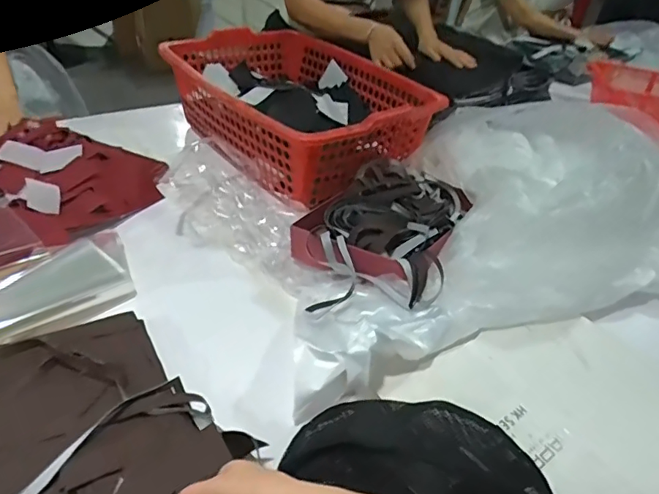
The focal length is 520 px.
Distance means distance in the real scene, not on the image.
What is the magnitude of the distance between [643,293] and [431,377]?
433 millimetres

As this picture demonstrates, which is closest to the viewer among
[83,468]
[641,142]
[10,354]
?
[83,468]

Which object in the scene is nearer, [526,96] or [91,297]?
[91,297]

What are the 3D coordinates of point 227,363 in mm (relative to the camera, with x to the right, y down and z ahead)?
(-131, 150, 664)

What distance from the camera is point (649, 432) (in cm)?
63.6

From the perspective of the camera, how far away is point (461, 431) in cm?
53.1

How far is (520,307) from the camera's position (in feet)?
2.506

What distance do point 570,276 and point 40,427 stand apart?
75.1cm

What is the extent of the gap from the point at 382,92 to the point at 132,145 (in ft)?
1.943

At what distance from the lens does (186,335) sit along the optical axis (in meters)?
0.692

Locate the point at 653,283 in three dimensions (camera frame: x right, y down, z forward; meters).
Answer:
(0.530, 0.059, 0.845)

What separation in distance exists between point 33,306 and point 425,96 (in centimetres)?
79.4

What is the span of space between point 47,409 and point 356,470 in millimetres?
332

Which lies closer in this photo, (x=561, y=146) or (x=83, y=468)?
(x=83, y=468)

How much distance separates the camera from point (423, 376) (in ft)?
2.126

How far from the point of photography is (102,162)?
90.3 centimetres

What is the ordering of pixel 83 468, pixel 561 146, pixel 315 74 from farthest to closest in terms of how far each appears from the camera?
pixel 315 74
pixel 561 146
pixel 83 468

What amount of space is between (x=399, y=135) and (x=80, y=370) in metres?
0.767

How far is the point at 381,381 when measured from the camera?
639mm

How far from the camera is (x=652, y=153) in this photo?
76.4 centimetres

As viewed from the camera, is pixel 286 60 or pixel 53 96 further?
pixel 53 96

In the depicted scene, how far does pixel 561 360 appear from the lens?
0.689 metres

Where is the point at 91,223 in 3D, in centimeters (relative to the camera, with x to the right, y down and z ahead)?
(-37.2, -3.6, 80.8)
